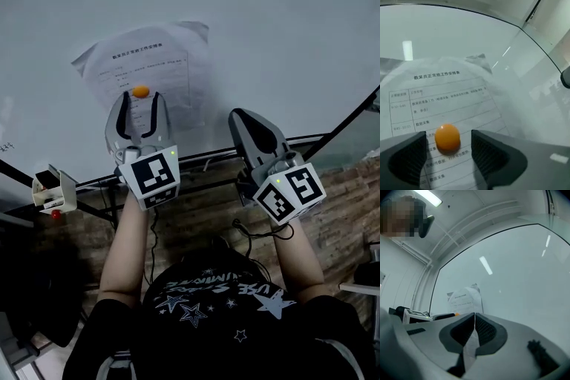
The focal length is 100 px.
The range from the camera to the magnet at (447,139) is 4.0in.
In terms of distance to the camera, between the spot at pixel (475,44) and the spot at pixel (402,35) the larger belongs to the spot at pixel (475,44).
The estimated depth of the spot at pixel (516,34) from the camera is 19.5in.
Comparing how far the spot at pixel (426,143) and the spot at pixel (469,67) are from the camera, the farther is the spot at pixel (469,67).
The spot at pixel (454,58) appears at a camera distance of 7.0in.
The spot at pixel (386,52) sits 4.5in from the camera.
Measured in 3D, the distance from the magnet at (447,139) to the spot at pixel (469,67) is 5.3in.
